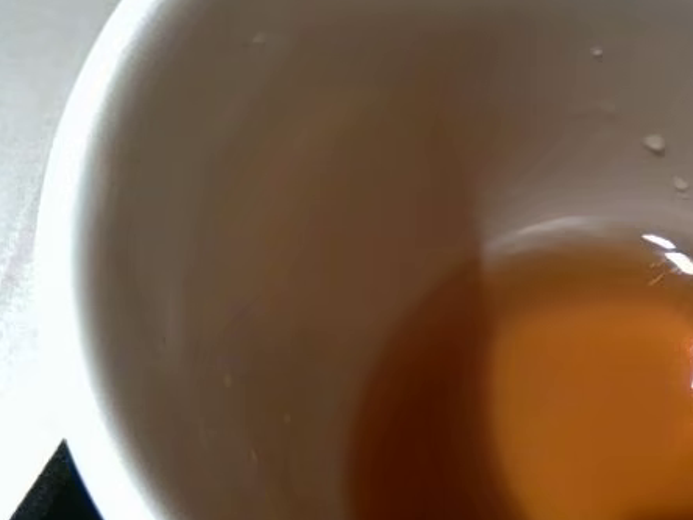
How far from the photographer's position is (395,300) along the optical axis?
117mm

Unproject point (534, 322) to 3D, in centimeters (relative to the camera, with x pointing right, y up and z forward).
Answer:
(2.4, -0.8, 12.3)

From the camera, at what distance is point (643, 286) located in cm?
12.1

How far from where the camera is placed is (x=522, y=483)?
0.389 feet

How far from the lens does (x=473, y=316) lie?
0.407 feet

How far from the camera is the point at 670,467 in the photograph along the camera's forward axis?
11.5 centimetres

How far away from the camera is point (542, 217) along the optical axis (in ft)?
0.39

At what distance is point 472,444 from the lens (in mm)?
121

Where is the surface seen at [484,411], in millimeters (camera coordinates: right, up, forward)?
(17, -19, 122)

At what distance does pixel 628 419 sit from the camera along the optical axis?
0.12 m

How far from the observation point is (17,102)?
21.8 cm
